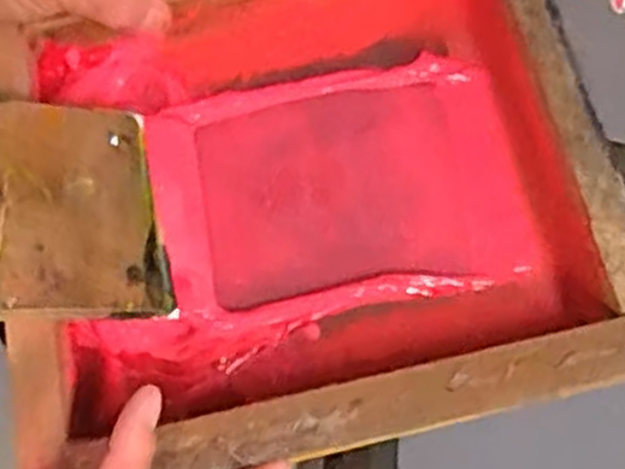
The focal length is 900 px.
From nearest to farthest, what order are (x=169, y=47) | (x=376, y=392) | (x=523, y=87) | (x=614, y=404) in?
(x=376, y=392)
(x=523, y=87)
(x=169, y=47)
(x=614, y=404)

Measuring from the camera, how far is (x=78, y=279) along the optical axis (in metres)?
0.377

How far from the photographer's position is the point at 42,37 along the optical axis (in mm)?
434

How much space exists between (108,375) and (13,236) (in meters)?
0.081

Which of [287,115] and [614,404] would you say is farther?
[614,404]

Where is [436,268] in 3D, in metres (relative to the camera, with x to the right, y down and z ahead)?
(0.055, 0.015, 0.414)

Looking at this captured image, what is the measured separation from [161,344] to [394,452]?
17.3cm

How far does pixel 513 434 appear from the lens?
0.525m

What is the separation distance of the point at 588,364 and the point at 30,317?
222 millimetres

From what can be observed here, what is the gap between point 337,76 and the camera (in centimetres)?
45.0

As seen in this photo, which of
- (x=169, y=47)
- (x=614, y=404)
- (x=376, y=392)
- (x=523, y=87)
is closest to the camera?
(x=376, y=392)

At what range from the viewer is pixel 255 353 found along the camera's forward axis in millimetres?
407

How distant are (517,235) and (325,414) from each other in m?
0.126

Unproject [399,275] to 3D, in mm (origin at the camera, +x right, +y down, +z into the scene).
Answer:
(39, 18, 413)

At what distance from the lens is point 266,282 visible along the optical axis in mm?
415

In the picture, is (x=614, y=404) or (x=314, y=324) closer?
(x=314, y=324)

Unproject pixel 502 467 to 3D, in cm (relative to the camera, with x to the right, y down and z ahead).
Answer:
(10.5, 13.0, 52.3)

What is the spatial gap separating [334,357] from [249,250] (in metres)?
0.062

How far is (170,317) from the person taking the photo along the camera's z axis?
0.403 metres

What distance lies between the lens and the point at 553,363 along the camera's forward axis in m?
0.359

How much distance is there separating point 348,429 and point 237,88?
186 millimetres

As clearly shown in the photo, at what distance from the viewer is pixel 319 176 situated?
0.437 m

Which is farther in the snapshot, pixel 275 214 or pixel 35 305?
pixel 275 214
